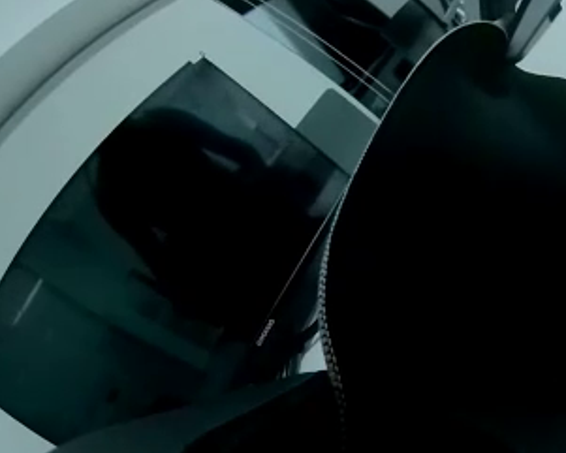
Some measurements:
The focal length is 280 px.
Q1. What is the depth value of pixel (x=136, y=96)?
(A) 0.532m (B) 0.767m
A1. B

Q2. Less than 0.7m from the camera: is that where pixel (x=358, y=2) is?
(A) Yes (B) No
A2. B

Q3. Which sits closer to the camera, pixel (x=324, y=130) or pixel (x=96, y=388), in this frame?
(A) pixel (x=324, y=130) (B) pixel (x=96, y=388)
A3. B

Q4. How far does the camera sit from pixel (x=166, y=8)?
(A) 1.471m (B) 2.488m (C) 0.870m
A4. C

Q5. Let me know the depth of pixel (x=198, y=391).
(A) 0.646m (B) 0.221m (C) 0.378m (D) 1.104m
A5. C

